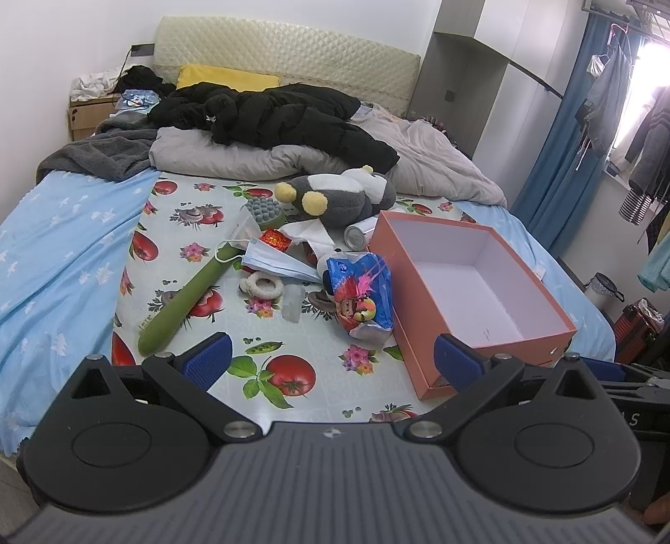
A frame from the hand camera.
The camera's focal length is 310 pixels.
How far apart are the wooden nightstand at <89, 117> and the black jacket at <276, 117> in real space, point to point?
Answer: Looks like 1375 mm.
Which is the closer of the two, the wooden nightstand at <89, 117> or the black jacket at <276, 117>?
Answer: the black jacket
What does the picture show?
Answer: A gripper's view of a cluttered bed in a bedroom, with an open box, a plush toy and other small items on it.
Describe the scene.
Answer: A messy bed with a padded headboard is piled with bedding and dark clothing, and a patterned cloth is spread across it. On the cloth are a penguin-like plush toy, a face mask, a long green object, a colourful plastic package and an open pink box. Clothes hang by a window with blue curtains on the right, and dark gripper jaws fill the bottom of the view.
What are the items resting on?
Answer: A patterned cloth on a bed
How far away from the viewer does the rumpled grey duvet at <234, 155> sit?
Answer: Looks like 832 mm.
